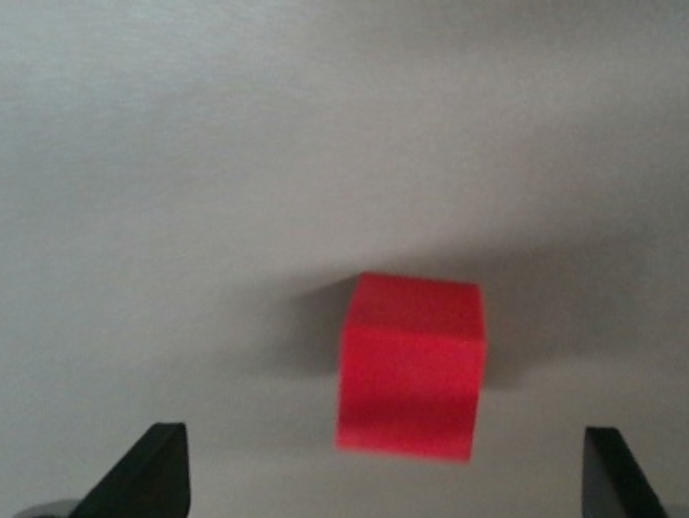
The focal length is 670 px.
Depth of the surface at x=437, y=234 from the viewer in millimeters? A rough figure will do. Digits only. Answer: 185
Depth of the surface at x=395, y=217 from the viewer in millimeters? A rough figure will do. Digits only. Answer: 186
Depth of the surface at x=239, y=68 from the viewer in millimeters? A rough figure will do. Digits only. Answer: 179
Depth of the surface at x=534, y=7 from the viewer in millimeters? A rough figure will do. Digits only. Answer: 162
